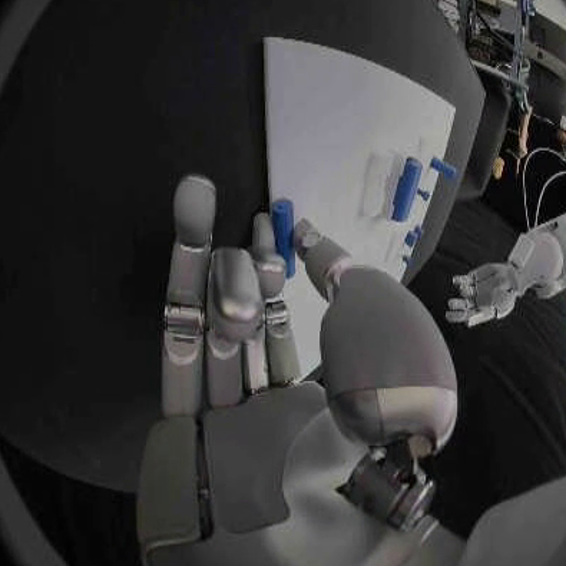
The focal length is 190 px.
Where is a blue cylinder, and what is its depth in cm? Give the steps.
Location: (407, 184)
Opposite edges: (396, 221), (415, 159)
Span in pixels = sqrt((415 - 396)^2 + (221 - 159)^2) = 65 px
True span ≈ 6.0 cm
Depth = focal length * true span / span in pixels = 190 * 6.0 / 65 = 17.5 cm
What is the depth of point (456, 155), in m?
0.37
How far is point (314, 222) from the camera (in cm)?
16.1
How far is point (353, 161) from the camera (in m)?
0.15
